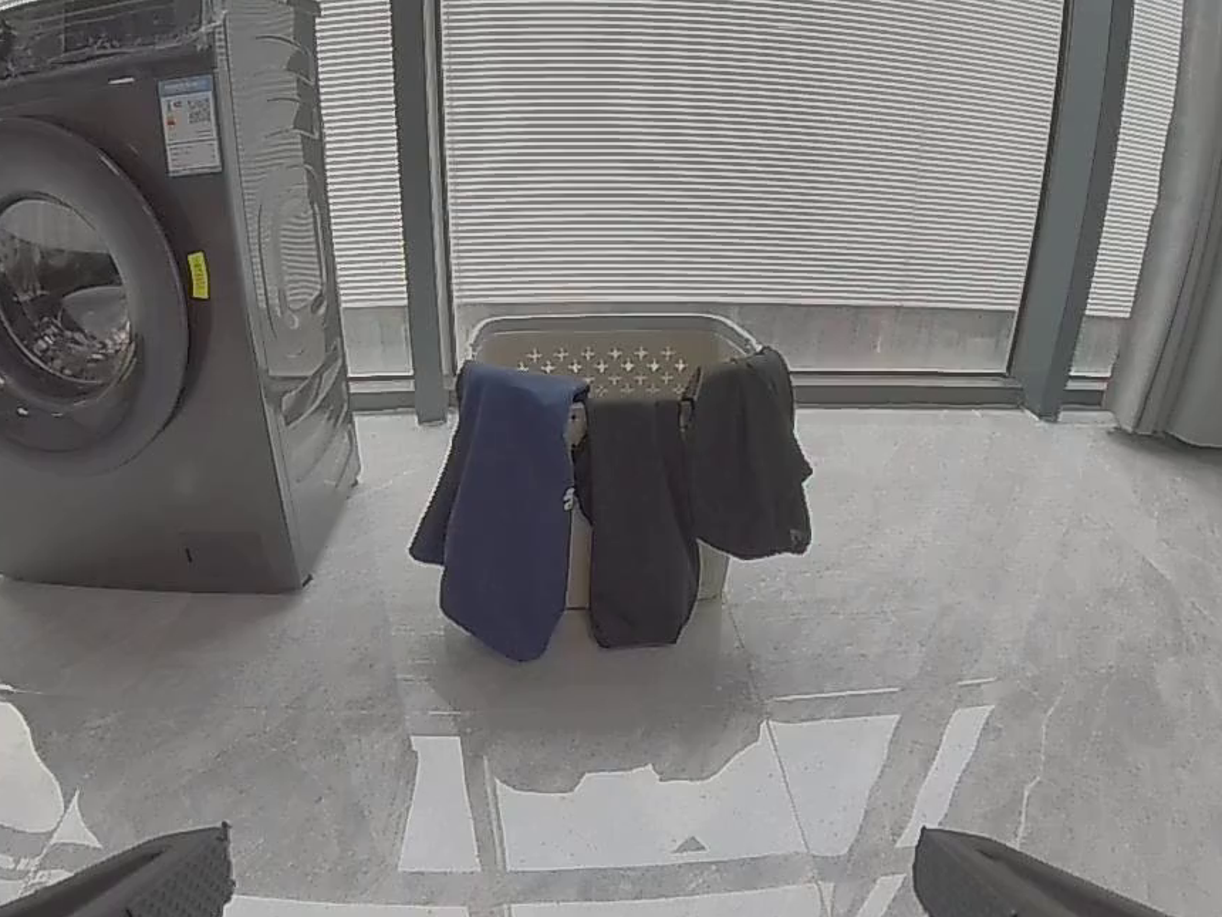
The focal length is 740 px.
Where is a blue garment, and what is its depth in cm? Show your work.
Pixel: (499, 508)
Edges: (478, 638), (518, 370)
Size in the image = √((518 - 478)² + (638 - 370)²) = 271 px
Physical size ≈ 33.3 cm
Distance = focal length · physical size / size in the image = 740 · 33.3 / 271 = 90.9 cm
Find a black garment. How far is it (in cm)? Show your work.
Pixel: (745, 462)
Edges: (738, 361), (757, 556)
Size in the image = √((757 - 738)² + (556 - 361)²) = 196 px
Physical size ≈ 23.7 cm
Distance = focal length · physical size / size in the image = 740 · 23.7 / 196 = 89.5 cm
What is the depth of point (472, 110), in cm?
145.5
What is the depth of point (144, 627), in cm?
97.5
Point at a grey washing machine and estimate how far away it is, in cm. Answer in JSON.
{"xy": [91, 174], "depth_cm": 73.0}
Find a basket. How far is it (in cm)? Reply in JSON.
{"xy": [631, 356], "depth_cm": 109.9}
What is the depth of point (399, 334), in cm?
165.2
